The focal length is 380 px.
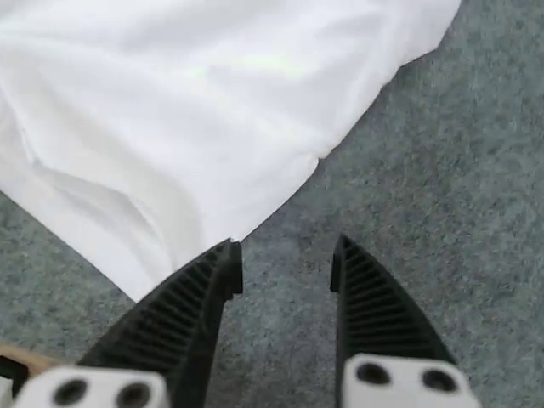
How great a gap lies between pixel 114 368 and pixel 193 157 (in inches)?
4.51

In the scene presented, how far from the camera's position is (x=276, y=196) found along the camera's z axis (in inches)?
7.58

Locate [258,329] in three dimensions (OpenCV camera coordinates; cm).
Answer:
(-0.4, 6.9, 20.4)

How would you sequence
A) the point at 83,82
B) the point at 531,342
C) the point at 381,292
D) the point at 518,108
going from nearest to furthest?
the point at 381,292, the point at 83,82, the point at 518,108, the point at 531,342

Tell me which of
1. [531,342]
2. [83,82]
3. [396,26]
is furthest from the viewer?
[531,342]

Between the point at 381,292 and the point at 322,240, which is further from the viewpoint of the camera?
the point at 322,240

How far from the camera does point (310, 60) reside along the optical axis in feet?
0.603

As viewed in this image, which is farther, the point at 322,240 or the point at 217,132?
the point at 322,240

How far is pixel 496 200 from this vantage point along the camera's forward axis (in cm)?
22.5

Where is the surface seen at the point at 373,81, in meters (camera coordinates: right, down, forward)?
(0.053, -0.059, 0.193)

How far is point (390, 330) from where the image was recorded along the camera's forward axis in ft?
0.292

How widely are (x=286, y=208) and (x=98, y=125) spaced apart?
3.72 inches

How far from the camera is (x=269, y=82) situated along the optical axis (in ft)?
0.594

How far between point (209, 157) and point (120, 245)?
0.058 m

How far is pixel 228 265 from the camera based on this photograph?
4.60 inches

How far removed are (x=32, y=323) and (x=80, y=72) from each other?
114mm

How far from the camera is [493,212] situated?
8.90 inches

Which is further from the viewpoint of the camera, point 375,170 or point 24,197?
point 375,170

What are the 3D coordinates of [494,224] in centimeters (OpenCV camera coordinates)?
(13.3, 1.5, 22.8)

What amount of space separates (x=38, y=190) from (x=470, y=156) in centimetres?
21.7

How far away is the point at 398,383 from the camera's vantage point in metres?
0.073

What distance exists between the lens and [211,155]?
7.14 inches

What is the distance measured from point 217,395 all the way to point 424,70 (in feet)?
0.661
